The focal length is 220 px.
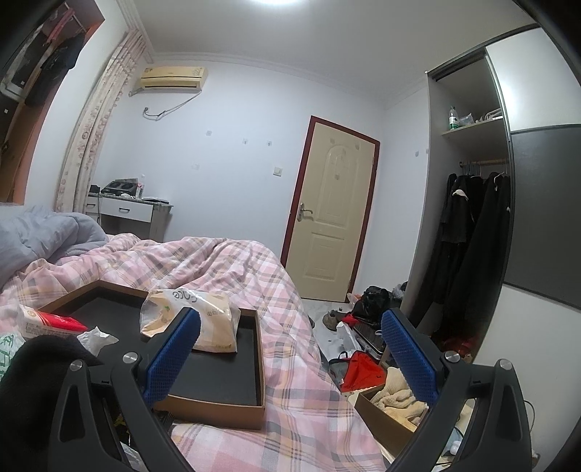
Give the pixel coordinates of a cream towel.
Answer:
[395,399]

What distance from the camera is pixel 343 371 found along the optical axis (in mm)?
1038

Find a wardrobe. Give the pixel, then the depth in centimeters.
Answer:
(472,225), 80.8 centimeters

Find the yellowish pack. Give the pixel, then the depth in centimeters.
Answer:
(216, 324), 26.0 centimeters

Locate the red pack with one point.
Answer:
[47, 322]

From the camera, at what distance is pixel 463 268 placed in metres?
0.753

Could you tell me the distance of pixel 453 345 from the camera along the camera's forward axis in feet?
3.053

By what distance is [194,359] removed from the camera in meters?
0.230

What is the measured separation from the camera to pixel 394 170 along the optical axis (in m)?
2.104

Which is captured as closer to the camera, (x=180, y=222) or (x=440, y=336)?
(x=440, y=336)

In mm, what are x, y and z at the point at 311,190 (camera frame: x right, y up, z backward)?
(238, 607, -2274)

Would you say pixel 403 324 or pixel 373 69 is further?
pixel 373 69

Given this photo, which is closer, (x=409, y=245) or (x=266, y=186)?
(x=409, y=245)

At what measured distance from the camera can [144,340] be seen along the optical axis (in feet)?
0.778

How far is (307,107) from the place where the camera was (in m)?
2.143

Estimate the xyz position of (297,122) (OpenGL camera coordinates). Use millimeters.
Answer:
(94, 1366, -2147)

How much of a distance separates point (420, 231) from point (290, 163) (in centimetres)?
158.6

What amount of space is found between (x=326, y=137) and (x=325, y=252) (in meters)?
1.271

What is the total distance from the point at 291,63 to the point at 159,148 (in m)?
1.788

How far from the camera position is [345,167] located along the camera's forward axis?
2.316 metres

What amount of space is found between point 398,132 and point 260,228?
1.888m
